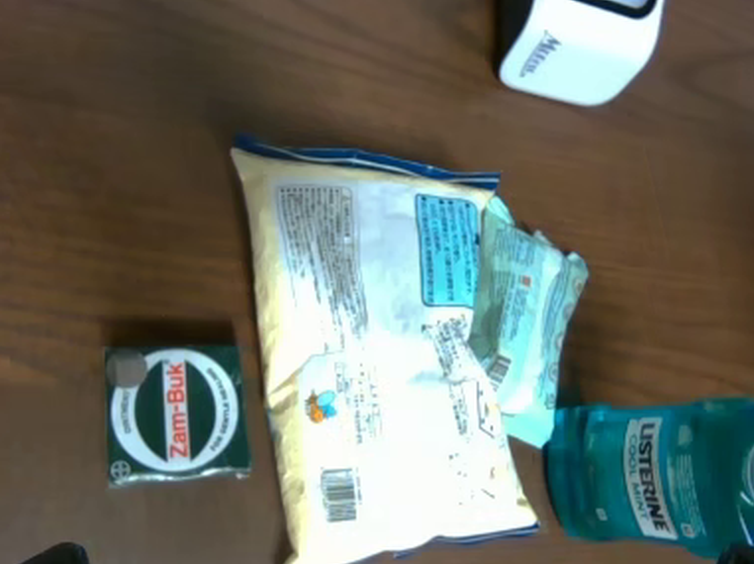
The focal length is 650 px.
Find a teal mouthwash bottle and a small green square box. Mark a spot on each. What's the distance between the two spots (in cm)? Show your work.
Teal mouthwash bottle: at (667, 473), depth ≈ 29.3 cm
Small green square box: at (175, 412), depth ≈ 29.1 cm
Offset across the image ≈ 22.6 cm
Depth offset = 29.3 - 29.1 = 0.2 cm
Straight-line distance = √(offset across the image² + depth offset²) = √(22.6² + 0.2²) = 22.6 cm
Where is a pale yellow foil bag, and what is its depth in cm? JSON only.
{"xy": [373, 375], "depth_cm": 30.6}
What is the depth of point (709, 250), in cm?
45.7
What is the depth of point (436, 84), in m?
0.399
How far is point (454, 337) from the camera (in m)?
0.299
